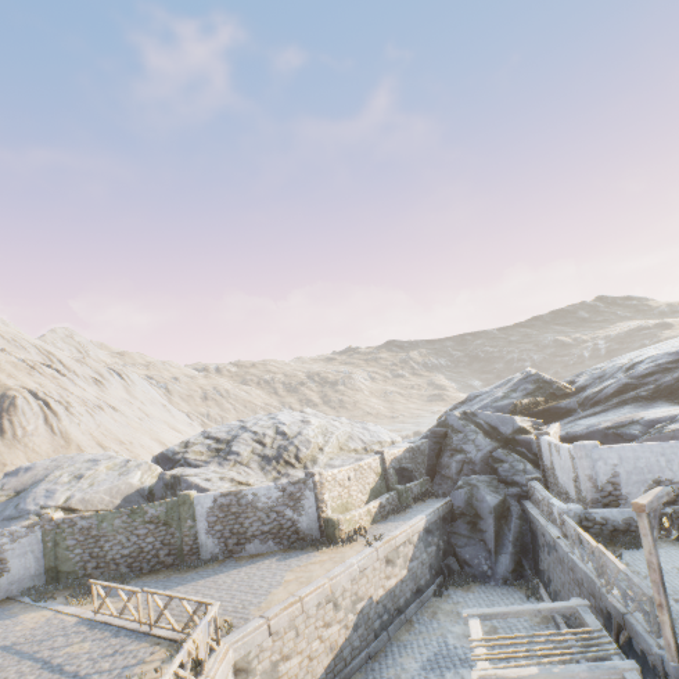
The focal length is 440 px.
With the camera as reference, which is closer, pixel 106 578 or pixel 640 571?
pixel 640 571

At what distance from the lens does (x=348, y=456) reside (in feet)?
96.7

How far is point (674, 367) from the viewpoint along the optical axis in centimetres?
2621

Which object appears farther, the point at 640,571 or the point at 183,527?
the point at 183,527

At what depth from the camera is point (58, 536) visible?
20.2 m

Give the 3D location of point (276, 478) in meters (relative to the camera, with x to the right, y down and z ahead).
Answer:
(-3.64, 8.35, 25.72)

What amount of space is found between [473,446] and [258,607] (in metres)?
14.9

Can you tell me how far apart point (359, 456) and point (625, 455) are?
1748cm

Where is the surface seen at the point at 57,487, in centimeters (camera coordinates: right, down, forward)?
(-1474, 791, 2348)

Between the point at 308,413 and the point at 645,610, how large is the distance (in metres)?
31.1

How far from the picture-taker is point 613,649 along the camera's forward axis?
8.68 meters

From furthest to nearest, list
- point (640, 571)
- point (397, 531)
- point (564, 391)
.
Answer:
point (564, 391) > point (397, 531) > point (640, 571)

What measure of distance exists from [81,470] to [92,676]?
1677cm

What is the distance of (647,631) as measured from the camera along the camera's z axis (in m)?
8.42

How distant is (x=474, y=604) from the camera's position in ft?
58.8

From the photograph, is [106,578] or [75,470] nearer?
[106,578]

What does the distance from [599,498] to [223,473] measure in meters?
18.6

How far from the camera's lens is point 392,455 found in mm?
26041

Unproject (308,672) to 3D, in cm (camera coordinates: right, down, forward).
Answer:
(-95, 1043, 1310)

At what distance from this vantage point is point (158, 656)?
1155cm

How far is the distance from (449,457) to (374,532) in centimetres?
773

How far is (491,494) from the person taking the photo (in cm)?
2169

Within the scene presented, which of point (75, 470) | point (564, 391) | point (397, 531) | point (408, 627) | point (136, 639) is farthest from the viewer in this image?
point (564, 391)
